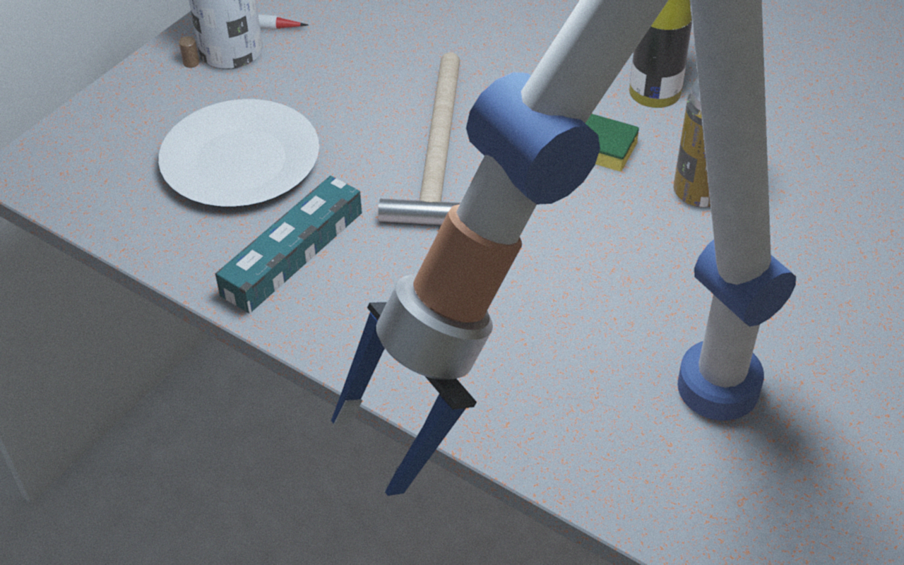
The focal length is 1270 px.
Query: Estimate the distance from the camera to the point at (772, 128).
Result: 1.53 m.
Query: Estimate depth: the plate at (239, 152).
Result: 1.51 m.
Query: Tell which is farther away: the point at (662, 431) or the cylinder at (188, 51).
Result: The cylinder at (188, 51).
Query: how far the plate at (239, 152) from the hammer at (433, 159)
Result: 0.24 m.
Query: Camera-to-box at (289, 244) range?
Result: 1.36 m.
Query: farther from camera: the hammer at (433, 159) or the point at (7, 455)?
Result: The point at (7, 455).
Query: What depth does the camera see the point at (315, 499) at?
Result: 2.17 m.
